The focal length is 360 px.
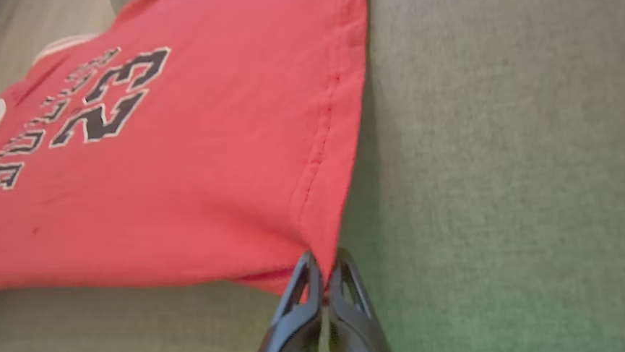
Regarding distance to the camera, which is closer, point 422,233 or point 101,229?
point 422,233

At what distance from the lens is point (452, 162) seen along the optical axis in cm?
14.1

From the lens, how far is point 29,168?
24.1 cm

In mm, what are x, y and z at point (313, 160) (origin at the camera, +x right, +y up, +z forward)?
(0, 6, 141)

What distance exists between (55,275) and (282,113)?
0.138 metres

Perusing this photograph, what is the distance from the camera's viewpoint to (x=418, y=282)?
128 millimetres

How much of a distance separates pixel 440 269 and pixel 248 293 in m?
0.081

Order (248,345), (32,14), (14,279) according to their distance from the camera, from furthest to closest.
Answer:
(32,14) → (14,279) → (248,345)

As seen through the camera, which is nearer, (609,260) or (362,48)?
(609,260)

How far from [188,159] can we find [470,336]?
0.467 feet

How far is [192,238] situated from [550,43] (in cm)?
17.0

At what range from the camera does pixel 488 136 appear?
0.460 feet

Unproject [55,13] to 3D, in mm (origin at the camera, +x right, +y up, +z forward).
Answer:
(-1031, 652, 1467)

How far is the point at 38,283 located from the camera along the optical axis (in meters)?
0.181

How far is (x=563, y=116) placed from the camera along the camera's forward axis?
131 millimetres

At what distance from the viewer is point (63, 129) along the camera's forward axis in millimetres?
253

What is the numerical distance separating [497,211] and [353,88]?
77mm

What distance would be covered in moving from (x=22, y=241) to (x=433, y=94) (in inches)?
9.08

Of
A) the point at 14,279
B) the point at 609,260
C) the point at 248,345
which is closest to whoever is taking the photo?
the point at 609,260

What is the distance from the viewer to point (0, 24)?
1.728 m

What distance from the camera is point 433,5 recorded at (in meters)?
0.181

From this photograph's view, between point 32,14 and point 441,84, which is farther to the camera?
point 32,14

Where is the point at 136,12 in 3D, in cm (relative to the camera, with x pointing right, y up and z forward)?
(-16.6, 15.5, 35.0)
